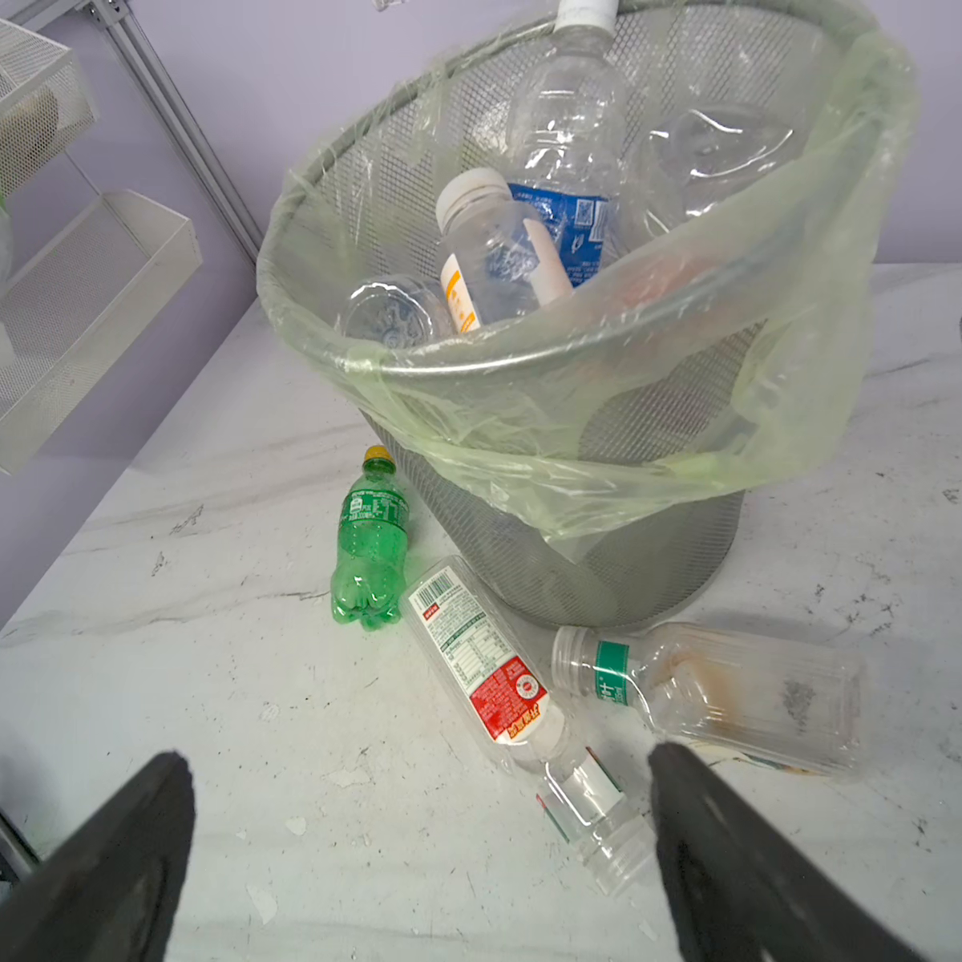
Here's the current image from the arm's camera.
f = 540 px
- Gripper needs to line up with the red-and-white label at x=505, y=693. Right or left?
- Right
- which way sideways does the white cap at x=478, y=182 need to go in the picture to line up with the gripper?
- Left
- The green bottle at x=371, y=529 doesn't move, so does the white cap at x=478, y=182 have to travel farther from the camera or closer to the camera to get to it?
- Farther
